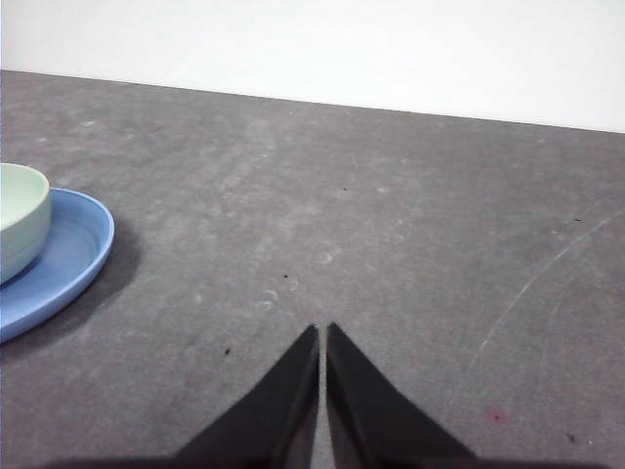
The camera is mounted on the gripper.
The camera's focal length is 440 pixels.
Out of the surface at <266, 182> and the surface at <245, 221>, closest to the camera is the surface at <245, 221>.
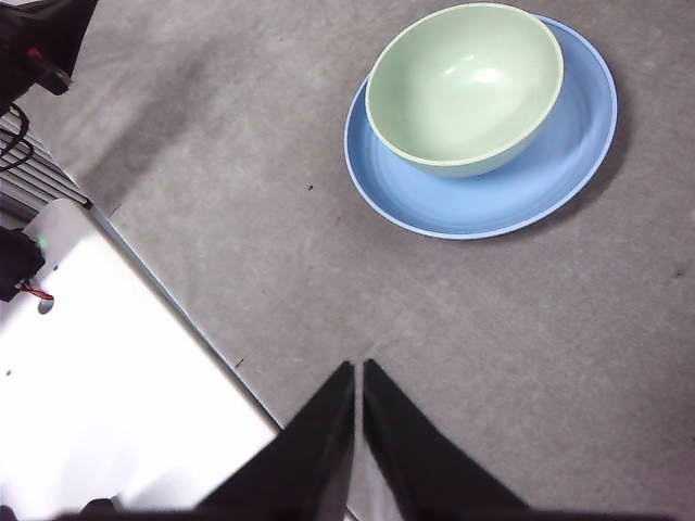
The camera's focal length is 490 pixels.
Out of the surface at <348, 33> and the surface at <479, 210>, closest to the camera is the surface at <479, 210>.
